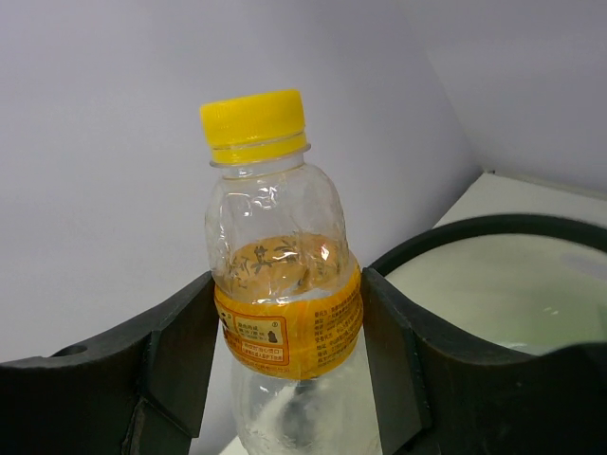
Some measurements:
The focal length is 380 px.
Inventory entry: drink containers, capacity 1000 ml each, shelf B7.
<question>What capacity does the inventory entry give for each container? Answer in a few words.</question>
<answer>1000 ml</answer>
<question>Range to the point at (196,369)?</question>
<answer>Looks like 10.9 centimetres.</answer>
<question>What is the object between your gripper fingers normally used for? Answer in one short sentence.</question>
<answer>It is normally used to hold a drink or other liquid.</answer>
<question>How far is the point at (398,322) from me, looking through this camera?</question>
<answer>I'd estimate 9.0 centimetres.</answer>
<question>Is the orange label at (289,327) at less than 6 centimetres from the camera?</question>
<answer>no</answer>
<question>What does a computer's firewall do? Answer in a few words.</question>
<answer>Filters network traffic</answer>
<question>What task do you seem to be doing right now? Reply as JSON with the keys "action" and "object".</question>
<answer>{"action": "holding", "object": "bottle"}</answer>
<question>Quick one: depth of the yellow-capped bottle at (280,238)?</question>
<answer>The camera is 11.6 centimetres from the yellow-capped bottle at (280,238).</answer>
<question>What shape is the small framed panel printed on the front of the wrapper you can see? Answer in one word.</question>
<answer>Rectangle</answer>
